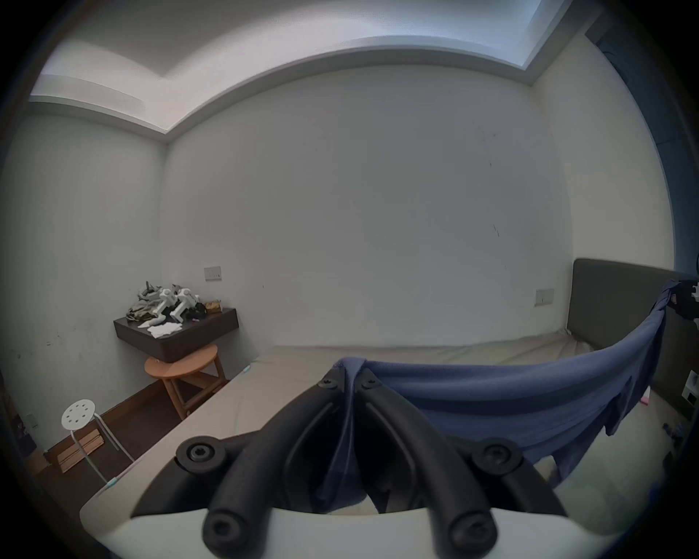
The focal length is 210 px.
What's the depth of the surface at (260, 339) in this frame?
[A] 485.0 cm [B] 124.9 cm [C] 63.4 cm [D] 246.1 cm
B
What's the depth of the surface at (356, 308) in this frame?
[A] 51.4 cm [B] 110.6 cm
B
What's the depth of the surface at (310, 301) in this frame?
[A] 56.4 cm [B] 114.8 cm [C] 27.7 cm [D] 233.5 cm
B
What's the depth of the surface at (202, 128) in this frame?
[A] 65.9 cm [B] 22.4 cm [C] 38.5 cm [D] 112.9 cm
D
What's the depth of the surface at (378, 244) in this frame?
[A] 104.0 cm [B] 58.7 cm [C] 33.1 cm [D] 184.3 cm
A
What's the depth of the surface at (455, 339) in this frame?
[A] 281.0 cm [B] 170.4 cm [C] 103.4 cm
C
